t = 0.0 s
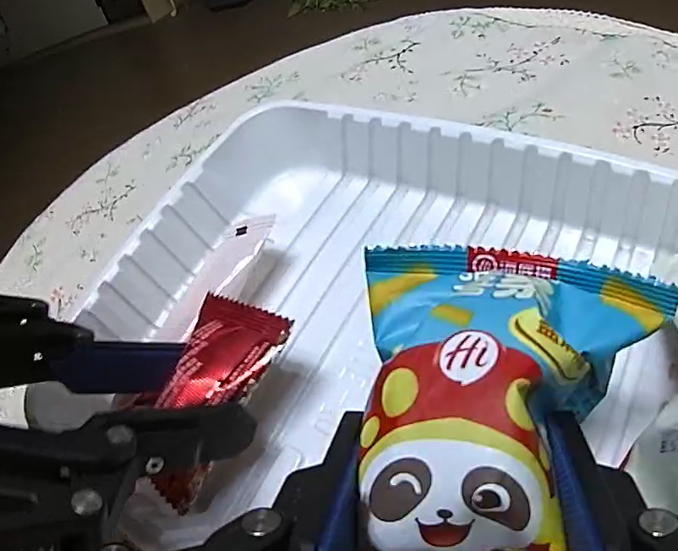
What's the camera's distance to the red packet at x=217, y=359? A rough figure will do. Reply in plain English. The red packet at x=217, y=359 lies at roughly 16 centimetres from the camera.
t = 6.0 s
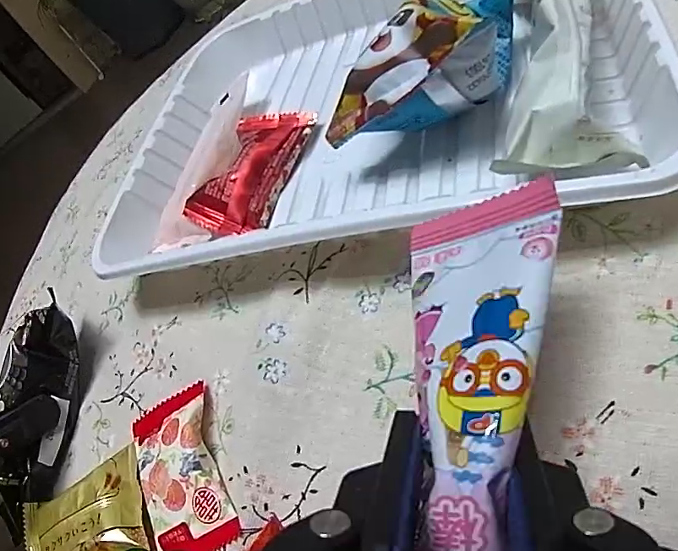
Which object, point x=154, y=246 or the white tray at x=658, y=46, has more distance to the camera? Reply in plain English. Checking point x=154, y=246 against the white tray at x=658, y=46, the farther from the camera turns out to be point x=154, y=246.
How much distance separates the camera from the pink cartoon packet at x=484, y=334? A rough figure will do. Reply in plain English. The distance from the camera to the pink cartoon packet at x=484, y=334 is 10 centimetres.
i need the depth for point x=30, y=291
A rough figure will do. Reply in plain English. The distance from the camera to point x=30, y=291 comes out to 37 centimetres.
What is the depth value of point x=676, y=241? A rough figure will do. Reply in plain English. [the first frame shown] Point x=676, y=241 appears at a camera distance of 16 centimetres.
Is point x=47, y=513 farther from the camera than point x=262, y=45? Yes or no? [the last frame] no
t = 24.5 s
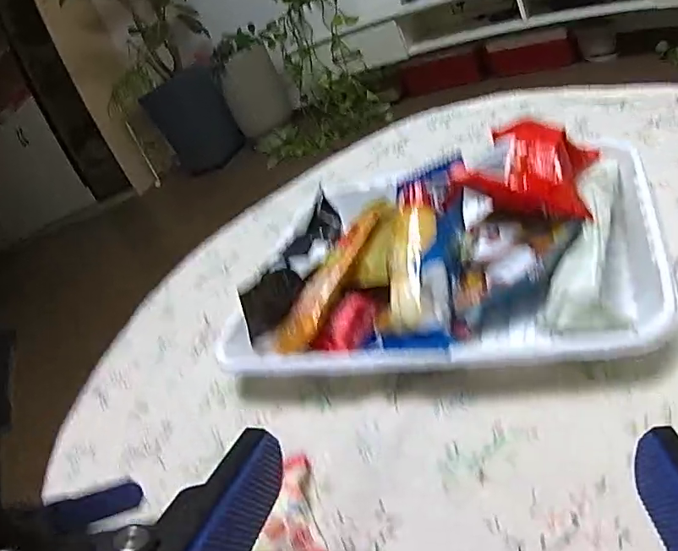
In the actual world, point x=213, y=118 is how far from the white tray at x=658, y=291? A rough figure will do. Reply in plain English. The distance separating point x=213, y=118 and the white tray at x=658, y=291 is roughly 253 centimetres.
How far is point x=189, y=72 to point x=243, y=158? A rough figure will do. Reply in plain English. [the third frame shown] Point x=189, y=72 and point x=243, y=158 are 53 centimetres apart.
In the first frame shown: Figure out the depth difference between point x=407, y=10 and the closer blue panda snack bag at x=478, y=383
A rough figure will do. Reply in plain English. The camera's distance to point x=407, y=10 is greater than its distance to the blue panda snack bag at x=478, y=383 by 152 centimetres.
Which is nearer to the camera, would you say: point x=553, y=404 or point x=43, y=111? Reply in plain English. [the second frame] Between point x=553, y=404 and point x=43, y=111, the one that comes first in depth is point x=553, y=404.
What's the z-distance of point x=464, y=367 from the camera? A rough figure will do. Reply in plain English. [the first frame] Point x=464, y=367 sits 10 centimetres from the camera.
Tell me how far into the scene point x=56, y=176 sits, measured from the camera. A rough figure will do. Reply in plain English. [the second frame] Seen from the camera, point x=56, y=176 lies at a depth of 211 centimetres.
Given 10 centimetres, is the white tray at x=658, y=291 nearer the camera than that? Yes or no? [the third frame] no
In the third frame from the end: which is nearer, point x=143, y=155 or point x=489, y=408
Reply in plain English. Point x=143, y=155 and point x=489, y=408 differ in depth, and the closer of them is point x=489, y=408.
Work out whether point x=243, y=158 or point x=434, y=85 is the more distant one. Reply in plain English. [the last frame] Comparing how far point x=243, y=158 and point x=434, y=85 are from the camera, the farther is point x=243, y=158.
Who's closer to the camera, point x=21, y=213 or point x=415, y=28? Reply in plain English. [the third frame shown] Between point x=21, y=213 and point x=415, y=28, the lens is nearest to point x=415, y=28.
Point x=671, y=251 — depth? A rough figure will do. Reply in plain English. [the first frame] The distance from the camera to point x=671, y=251 comes out to 16 centimetres.
